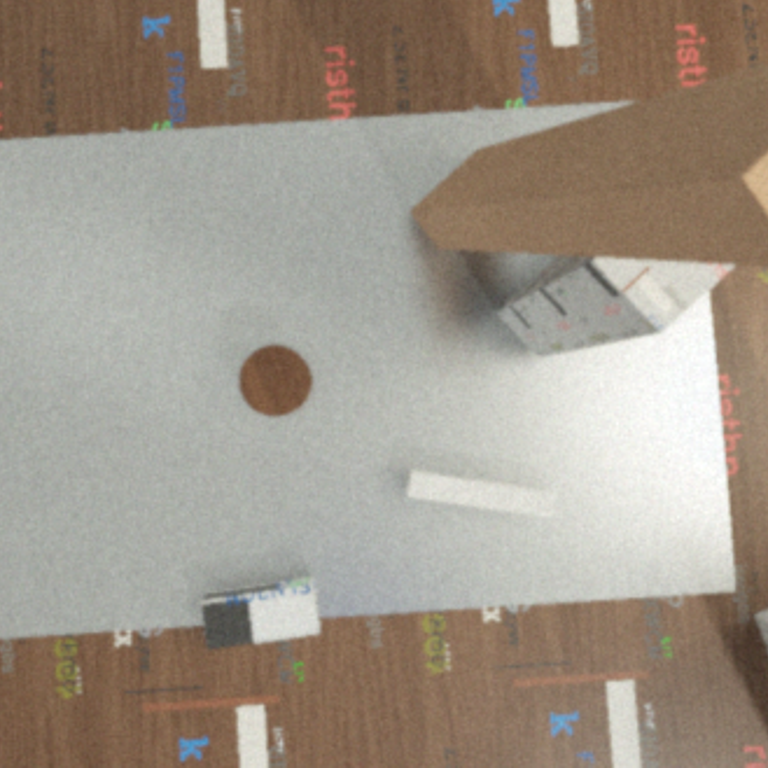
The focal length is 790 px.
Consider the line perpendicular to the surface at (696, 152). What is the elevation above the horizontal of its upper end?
About 16°.
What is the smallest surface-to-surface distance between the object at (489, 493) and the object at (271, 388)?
About 6 centimetres.
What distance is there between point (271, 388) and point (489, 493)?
About 12 centimetres.
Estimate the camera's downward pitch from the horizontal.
About 87°.
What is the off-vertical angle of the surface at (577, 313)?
About 0°.
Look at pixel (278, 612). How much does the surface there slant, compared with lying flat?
About 0°.
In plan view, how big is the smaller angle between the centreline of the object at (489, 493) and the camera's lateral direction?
About 8°.
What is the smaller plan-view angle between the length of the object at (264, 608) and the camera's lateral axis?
About 8°.
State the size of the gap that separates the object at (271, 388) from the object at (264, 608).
About 8 centimetres.
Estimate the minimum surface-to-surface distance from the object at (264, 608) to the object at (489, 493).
About 6 centimetres.
